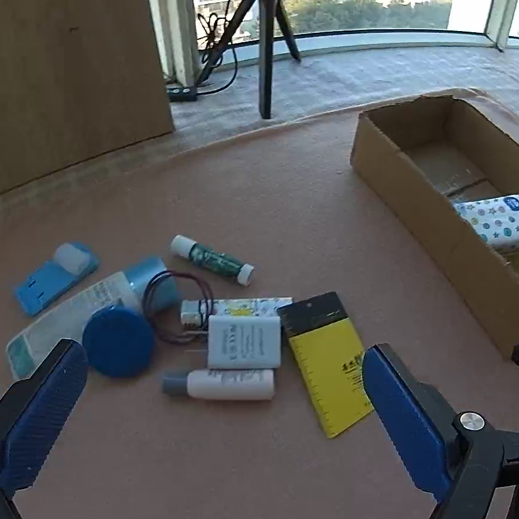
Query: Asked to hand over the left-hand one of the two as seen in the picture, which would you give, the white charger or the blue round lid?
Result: the blue round lid
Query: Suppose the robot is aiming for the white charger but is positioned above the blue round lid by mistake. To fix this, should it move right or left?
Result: right
